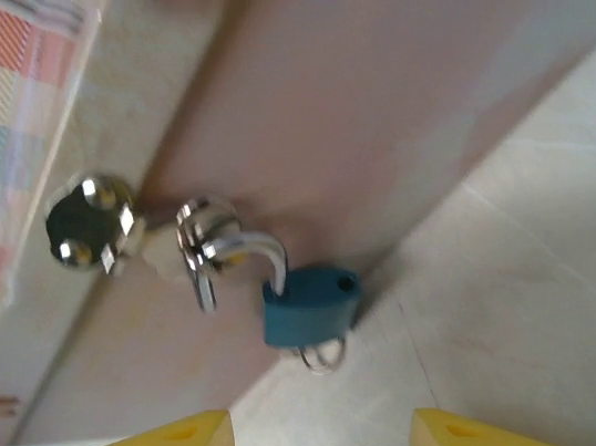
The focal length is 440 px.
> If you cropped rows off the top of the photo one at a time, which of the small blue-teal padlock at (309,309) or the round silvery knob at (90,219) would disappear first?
the round silvery knob
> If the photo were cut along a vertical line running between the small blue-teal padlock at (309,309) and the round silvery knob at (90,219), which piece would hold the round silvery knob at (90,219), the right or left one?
left
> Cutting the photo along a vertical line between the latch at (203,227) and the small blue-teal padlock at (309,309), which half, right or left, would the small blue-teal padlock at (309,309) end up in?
right
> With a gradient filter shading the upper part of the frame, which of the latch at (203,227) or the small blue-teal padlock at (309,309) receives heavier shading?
the latch
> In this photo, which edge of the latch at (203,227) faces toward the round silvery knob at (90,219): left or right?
left
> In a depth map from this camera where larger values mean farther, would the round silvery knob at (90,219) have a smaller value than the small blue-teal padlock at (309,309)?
yes
